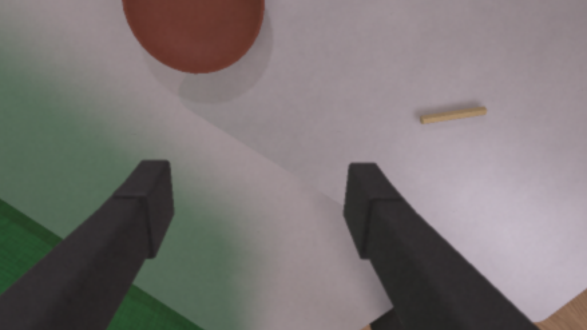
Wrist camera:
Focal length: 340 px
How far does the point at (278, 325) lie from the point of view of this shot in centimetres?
Around 49.1 cm.
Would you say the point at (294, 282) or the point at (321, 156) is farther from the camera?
I'd go with the point at (294, 282).
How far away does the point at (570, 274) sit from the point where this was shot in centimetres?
Depth: 48.4 cm.
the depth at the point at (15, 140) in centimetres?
Looks like 34.3 cm.
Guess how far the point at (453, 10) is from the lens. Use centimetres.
I'd estimate 32.1 cm.
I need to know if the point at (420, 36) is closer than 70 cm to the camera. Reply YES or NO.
YES
